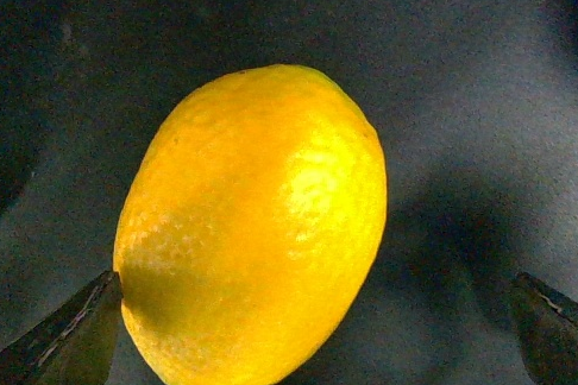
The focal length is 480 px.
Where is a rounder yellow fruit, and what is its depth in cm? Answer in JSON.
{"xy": [252, 220], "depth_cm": 8.6}
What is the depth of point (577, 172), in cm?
12.0
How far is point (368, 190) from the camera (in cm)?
9.6
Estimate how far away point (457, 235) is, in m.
0.13
